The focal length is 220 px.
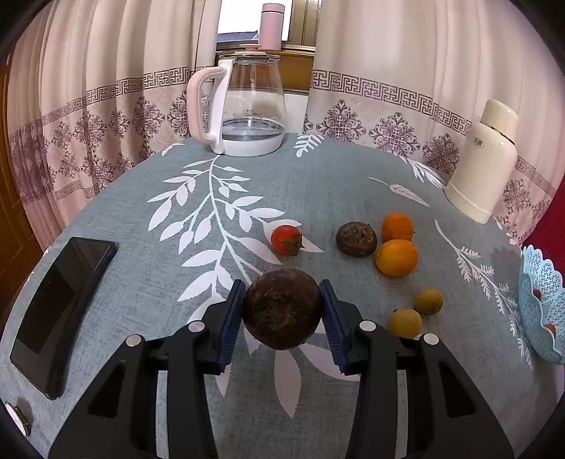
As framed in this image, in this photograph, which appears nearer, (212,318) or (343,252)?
(212,318)

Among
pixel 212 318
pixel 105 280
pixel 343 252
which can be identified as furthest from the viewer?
pixel 343 252

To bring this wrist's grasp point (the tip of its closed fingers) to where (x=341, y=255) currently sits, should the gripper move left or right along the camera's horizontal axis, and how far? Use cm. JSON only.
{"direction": "right", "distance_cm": 5.9}

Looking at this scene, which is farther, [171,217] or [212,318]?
[171,217]

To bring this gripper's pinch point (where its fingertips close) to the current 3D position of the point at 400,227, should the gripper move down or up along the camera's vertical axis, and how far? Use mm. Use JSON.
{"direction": "up", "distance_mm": 39}

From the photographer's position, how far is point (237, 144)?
347mm

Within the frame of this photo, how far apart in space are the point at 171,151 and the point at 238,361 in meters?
0.37

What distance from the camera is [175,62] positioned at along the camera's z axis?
0.39 m

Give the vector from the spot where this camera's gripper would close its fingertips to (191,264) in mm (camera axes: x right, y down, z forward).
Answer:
(-75, -6, 43)

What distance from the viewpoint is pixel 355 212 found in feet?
0.84

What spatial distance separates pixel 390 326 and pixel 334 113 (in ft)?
1.62

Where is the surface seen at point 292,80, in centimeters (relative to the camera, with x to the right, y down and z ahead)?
(3.1, -39.3, 46.7)

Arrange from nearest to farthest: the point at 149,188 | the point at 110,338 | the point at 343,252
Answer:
the point at 110,338
the point at 343,252
the point at 149,188

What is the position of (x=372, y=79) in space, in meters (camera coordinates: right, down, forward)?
(0.228, -0.377, 0.406)

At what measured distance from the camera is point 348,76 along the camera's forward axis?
0.41m

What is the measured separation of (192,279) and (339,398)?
0.458 ft

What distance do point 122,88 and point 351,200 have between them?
67.7 cm

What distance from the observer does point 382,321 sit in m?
0.15

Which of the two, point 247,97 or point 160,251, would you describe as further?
point 247,97

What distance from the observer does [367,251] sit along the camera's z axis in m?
0.19

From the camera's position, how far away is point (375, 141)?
0.51m

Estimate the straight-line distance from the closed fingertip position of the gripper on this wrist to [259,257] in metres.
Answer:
0.06

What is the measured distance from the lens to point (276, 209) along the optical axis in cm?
24.4

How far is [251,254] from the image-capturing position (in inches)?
7.54

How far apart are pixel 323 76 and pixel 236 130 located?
0.821 ft

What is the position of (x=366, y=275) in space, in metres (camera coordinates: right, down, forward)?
(0.079, 0.040, 0.185)

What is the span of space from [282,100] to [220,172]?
0.631 feet
